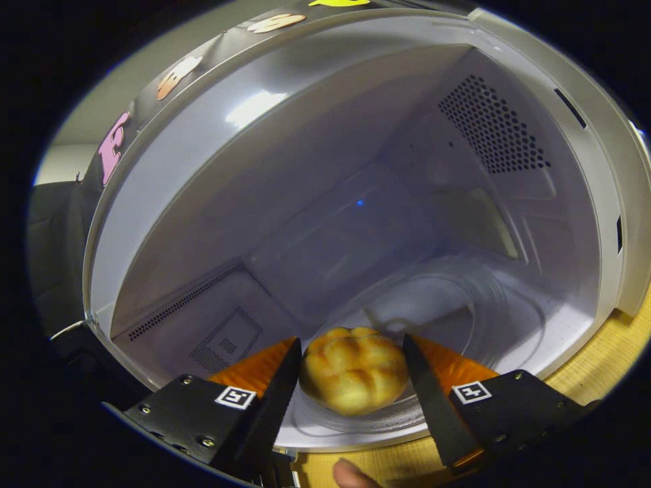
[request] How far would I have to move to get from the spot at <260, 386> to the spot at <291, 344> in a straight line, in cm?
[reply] 5.1
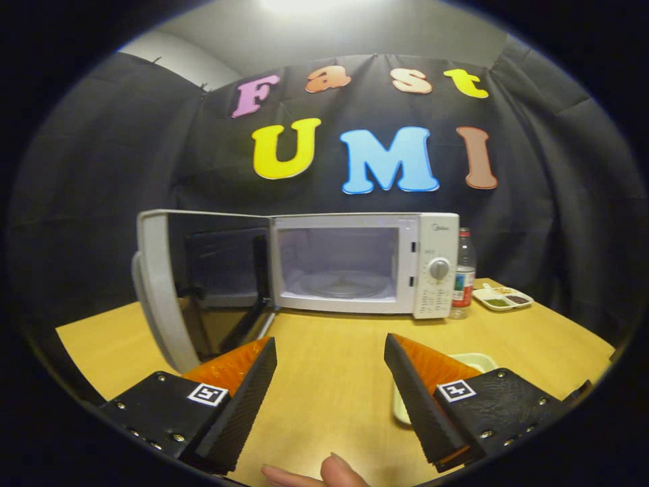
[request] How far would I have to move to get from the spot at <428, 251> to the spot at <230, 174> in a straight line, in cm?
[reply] 85.9
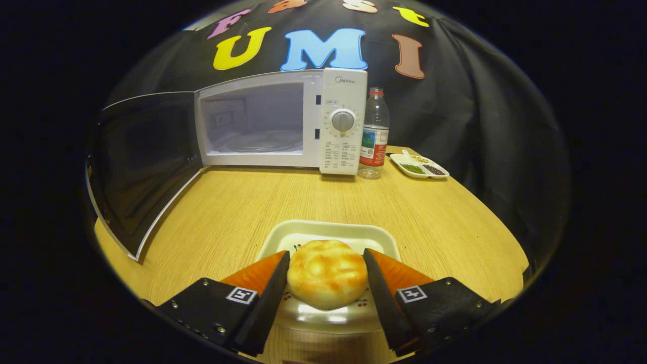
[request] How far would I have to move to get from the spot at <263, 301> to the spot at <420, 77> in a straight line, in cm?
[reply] 82.3
